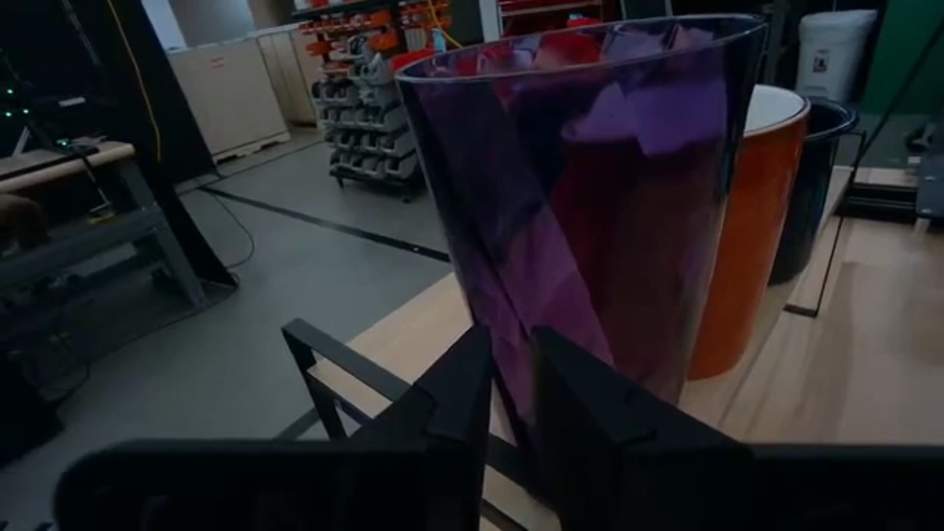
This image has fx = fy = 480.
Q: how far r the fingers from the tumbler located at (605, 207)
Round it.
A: 0.04m
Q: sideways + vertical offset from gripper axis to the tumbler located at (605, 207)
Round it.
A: 0.02m right, 0.03m up
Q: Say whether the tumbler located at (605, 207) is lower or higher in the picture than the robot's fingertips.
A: higher
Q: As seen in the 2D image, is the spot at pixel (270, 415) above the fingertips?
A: no
